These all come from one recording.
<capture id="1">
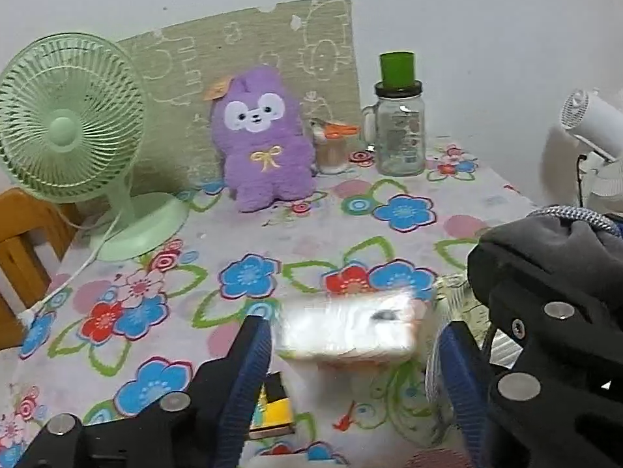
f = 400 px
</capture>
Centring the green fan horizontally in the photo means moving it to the right.
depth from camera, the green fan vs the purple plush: closer
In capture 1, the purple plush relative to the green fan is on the right.
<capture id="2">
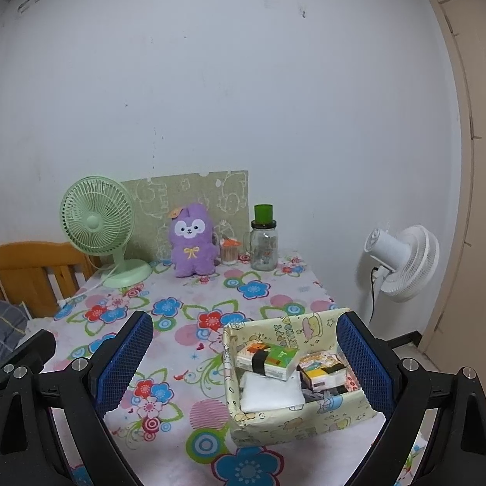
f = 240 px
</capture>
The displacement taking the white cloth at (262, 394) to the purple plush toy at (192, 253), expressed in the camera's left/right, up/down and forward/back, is 16 cm left, 15 cm up and 43 cm forward.
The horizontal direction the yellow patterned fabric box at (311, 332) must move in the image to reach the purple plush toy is left.
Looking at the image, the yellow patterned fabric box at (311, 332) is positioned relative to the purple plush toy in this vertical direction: down.
